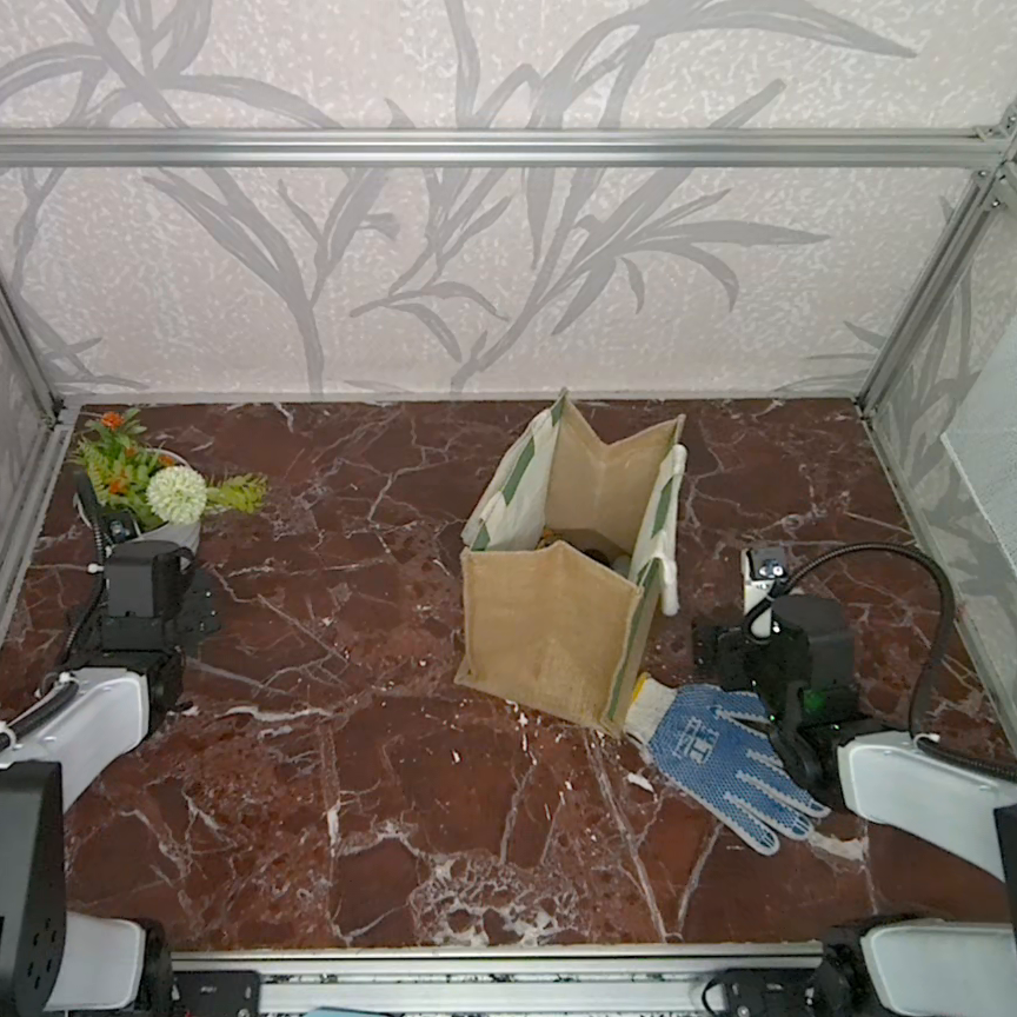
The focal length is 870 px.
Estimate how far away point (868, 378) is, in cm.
124.0
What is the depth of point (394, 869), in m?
0.838
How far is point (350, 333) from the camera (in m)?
1.192
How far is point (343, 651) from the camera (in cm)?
98.2
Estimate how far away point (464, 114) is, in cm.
95.5
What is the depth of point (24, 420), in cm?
123.1
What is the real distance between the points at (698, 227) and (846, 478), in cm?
38.8
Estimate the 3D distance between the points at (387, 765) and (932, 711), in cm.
59.0
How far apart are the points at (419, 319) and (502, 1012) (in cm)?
80.1
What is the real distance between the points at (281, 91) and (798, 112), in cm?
56.7
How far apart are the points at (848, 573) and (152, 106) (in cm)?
97.0
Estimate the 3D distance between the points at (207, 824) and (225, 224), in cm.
68.3
